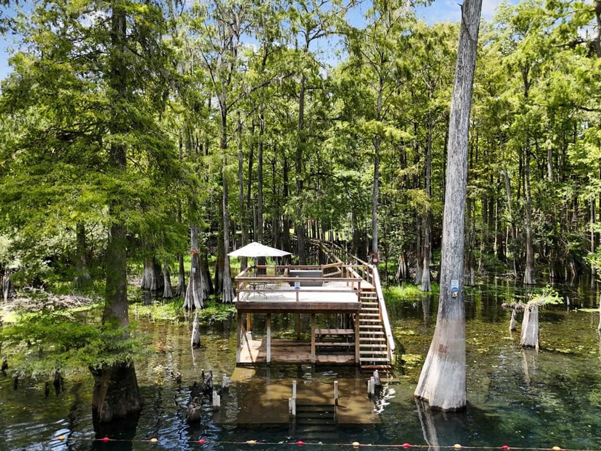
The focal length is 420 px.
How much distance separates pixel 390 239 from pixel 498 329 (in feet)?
51.0

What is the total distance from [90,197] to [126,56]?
3.85 m

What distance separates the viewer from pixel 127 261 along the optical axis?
10711 millimetres

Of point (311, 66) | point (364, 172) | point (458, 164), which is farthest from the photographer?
point (364, 172)

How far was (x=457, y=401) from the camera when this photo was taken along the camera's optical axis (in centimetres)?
1098

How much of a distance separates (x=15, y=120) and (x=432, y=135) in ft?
92.3

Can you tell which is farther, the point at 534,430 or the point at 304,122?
the point at 304,122

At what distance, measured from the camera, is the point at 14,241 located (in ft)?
29.2

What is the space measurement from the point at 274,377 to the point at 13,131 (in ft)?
34.0

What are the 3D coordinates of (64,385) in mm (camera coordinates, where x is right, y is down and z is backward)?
(-7604, 5153, -13617)

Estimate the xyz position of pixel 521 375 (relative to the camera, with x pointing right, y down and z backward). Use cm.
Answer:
(735, 497, -1405)

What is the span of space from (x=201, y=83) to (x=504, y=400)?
2140 centimetres

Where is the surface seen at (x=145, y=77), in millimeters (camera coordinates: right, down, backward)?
(-3988, -3806, -10891)

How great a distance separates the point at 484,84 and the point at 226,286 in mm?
21517

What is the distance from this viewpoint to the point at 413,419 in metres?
10.8

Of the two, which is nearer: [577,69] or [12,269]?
[577,69]

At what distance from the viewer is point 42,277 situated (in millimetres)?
9047

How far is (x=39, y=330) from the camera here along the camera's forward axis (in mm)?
8797

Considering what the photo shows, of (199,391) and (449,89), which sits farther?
(449,89)

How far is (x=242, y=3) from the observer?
2353 cm

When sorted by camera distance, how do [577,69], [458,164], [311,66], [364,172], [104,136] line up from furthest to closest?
1. [364,172]
2. [311,66]
3. [577,69]
4. [458,164]
5. [104,136]

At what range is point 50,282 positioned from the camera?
8.98 meters

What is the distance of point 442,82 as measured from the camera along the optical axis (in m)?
28.0
